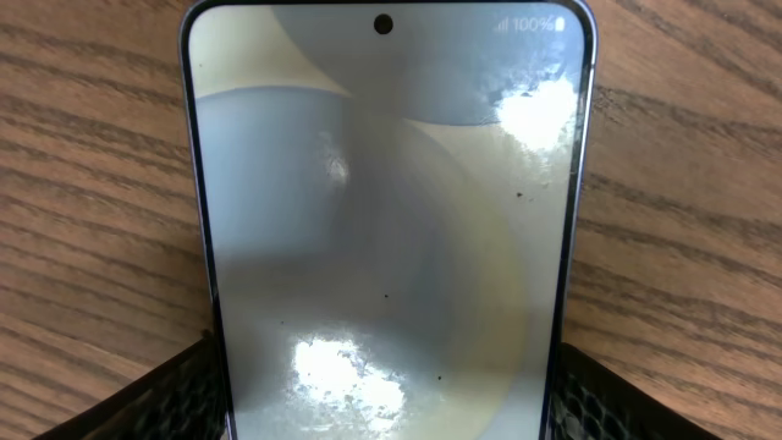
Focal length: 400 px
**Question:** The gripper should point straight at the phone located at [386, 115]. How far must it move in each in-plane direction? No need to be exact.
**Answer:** 0 centimeters left, 6 centimeters up.

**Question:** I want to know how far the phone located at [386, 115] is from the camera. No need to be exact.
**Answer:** 7 centimeters.

